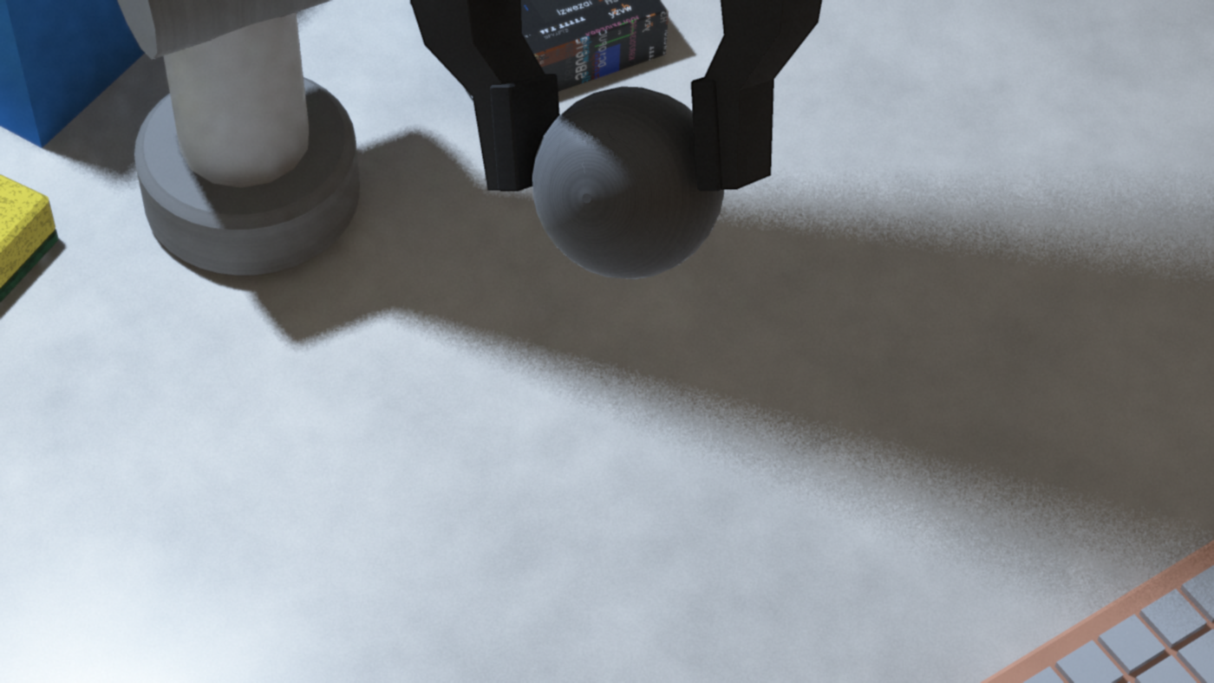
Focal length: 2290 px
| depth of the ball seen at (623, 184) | 48.7 cm. |
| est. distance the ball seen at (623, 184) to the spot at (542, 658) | 33.2 cm. |
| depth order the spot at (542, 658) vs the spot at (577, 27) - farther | The spot at (577, 27). |
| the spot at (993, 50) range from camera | 97.3 cm. |
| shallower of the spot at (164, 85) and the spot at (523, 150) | The spot at (523, 150). |
